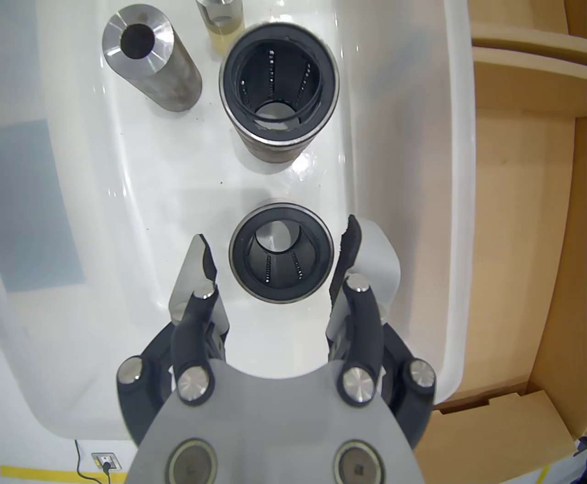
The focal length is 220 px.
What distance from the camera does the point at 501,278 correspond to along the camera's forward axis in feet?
0.636

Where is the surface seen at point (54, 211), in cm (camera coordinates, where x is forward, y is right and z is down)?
(16.1, -18.2, -1.6)

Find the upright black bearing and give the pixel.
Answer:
[280,251]

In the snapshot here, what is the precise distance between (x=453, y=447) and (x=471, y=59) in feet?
0.989

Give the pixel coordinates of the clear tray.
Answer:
(458, 183)

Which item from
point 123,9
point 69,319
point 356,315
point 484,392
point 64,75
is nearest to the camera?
point 356,315

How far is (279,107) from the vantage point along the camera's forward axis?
0.156 metres

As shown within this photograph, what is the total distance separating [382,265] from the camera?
0.301 feet

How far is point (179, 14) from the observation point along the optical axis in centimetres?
14.3

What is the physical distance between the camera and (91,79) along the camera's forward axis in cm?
14.7

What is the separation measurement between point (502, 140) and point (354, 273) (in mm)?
194

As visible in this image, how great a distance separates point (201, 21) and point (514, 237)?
310 millimetres

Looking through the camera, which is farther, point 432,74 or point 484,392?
point 484,392

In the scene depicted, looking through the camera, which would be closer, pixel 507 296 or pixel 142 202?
pixel 142 202

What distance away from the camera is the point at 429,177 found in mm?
91

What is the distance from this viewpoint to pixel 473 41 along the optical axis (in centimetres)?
9.9

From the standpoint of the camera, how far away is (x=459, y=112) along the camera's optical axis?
72 millimetres

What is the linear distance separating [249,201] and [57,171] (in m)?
0.146

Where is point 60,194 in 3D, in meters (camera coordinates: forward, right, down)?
(0.158, -0.174, -0.030)
